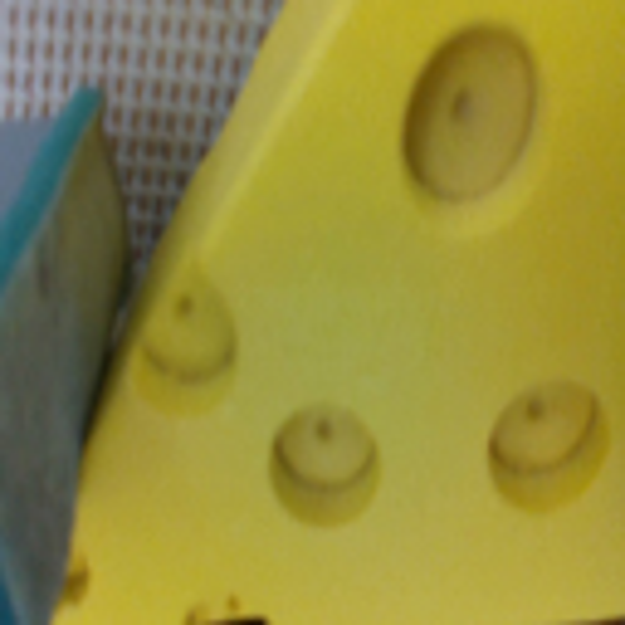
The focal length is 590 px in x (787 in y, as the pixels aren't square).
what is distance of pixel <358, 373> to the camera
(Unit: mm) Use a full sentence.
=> Pixel <358, 373> is at a depth of 58 mm.
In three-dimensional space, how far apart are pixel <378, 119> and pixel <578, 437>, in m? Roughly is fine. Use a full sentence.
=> The distance separating pixel <378, 119> and pixel <578, 437> is roughly 0.03 m.
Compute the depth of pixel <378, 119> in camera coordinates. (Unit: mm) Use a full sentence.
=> The distance between the lens and pixel <378, 119> is 50 mm.
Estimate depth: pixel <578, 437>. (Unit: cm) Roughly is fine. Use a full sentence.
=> The camera is separated from pixel <578, 437> by 6 cm.
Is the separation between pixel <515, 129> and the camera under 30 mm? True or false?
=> False
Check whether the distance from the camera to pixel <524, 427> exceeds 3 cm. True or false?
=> True
